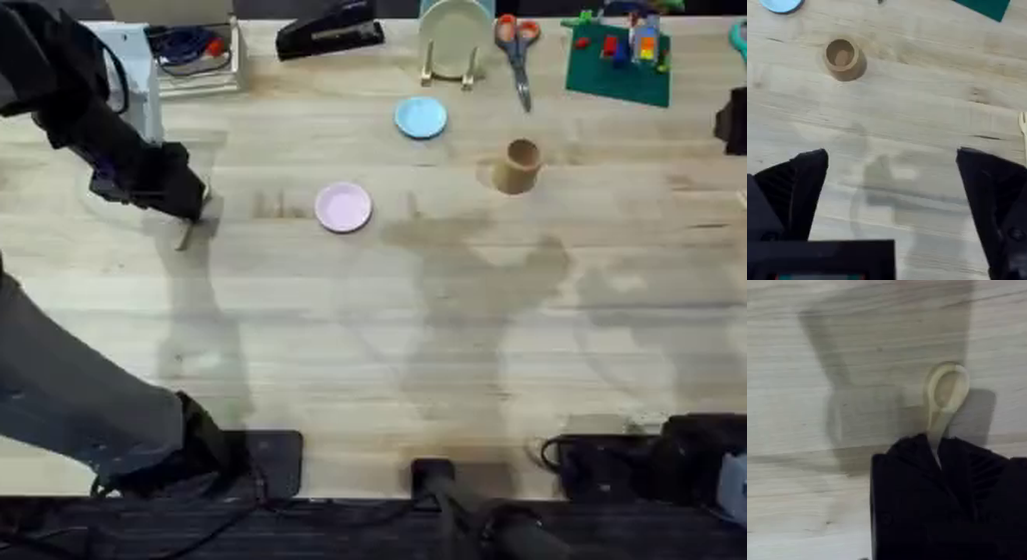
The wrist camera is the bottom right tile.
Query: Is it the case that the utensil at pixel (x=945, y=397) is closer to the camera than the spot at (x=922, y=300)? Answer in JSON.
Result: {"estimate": false}
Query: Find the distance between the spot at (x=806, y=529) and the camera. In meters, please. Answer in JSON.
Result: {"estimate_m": 0.231}
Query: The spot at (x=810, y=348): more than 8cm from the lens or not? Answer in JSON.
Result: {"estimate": true}
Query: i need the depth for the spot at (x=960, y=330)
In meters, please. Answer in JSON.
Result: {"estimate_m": 0.166}
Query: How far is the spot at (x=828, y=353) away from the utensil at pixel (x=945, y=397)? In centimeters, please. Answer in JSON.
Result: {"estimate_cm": 7.9}
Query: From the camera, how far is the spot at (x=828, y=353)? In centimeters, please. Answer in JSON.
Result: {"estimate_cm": 16.1}
